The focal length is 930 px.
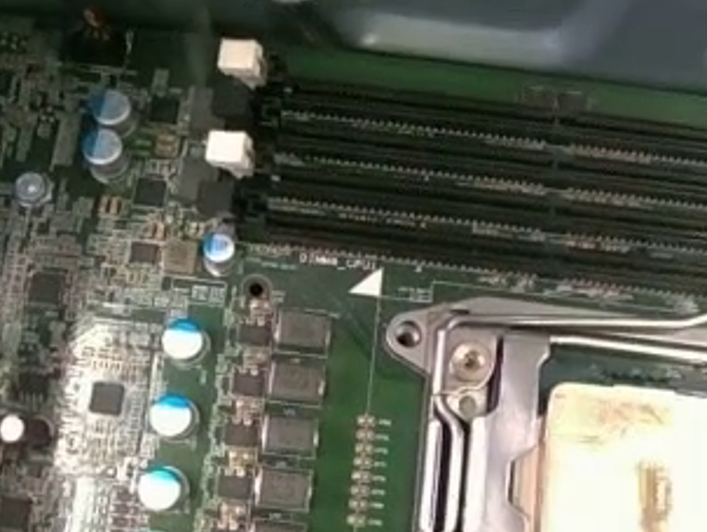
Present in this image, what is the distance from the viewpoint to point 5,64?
20.1 centimetres

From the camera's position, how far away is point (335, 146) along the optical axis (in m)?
0.197

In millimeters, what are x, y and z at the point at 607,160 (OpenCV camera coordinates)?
(55, -23, 201)

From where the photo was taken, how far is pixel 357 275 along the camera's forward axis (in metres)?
0.194

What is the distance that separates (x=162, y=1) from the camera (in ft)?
0.643

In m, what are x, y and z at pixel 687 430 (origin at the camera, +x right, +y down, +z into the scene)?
(0.065, 0.032, 0.182)

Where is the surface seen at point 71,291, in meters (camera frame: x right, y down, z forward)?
(-0.058, 0.005, 0.190)

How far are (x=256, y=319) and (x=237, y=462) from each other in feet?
0.095

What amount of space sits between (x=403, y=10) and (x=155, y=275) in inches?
3.05

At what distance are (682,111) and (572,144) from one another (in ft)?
0.087

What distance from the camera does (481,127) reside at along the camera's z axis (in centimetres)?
20.1

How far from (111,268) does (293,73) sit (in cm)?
5.7

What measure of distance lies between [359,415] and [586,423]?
4.4cm

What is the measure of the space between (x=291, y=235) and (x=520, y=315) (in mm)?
50

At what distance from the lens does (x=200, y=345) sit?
0.591 feet

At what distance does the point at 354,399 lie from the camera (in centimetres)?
18.8

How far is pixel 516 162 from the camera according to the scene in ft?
0.656

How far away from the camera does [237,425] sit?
0.184 m
